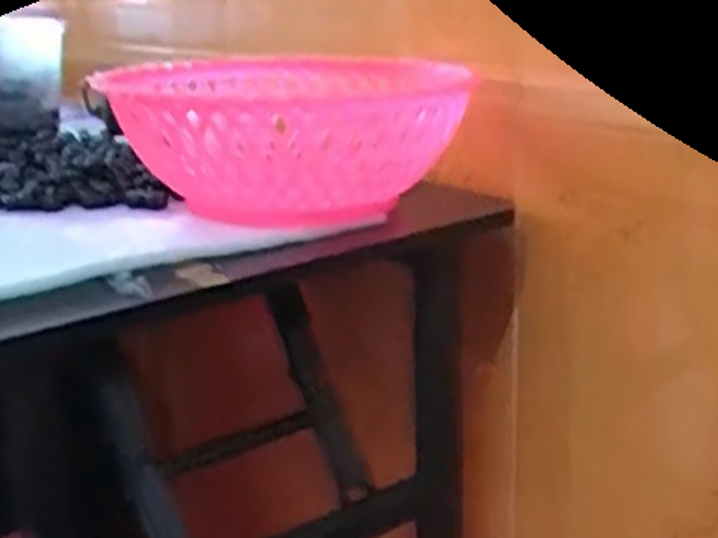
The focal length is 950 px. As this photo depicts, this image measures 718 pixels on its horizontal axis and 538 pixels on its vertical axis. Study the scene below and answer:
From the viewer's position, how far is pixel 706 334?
77.1 cm

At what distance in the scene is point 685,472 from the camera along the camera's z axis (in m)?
0.808

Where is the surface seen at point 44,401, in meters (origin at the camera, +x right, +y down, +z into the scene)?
(-0.211, 0.089, 0.635)

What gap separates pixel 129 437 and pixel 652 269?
42.9cm

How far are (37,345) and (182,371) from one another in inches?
4.64

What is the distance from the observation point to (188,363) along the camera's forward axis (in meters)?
0.687

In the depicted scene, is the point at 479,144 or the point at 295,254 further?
the point at 479,144

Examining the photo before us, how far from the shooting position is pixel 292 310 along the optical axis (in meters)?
0.778

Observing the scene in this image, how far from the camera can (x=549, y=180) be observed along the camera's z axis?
853 millimetres

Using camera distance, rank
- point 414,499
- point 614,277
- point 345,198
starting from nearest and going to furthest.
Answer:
point 345,198 → point 614,277 → point 414,499

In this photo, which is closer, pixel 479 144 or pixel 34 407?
pixel 34 407

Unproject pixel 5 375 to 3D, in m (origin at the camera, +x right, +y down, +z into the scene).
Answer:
(-0.232, 0.070, 0.620)

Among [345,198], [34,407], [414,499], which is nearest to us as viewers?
[34,407]

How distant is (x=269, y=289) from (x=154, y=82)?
0.175 metres

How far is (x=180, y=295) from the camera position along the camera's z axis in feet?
2.130

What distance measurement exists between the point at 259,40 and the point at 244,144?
2.780ft

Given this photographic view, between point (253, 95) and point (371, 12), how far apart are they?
34.5 centimetres

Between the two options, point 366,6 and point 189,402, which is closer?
point 189,402

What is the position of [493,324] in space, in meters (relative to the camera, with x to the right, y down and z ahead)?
(0.125, 0.051, 0.889)

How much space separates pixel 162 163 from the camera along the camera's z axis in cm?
75.8

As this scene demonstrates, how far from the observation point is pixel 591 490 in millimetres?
861

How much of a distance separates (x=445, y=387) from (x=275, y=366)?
0.538ft

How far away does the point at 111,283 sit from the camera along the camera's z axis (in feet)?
2.108
